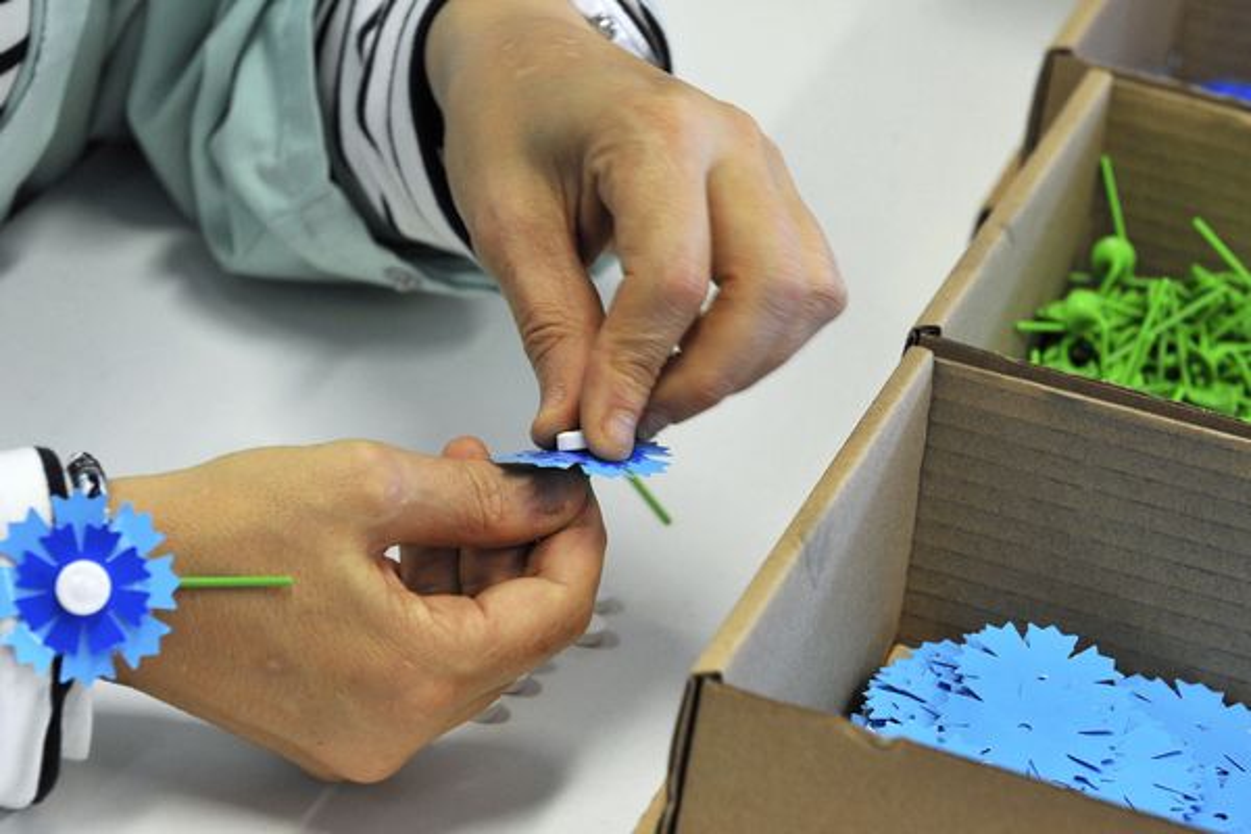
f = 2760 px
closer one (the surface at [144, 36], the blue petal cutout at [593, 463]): blue petal cutout at [593, 463]
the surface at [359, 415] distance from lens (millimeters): 797
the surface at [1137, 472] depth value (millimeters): 695
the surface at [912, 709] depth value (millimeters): 687
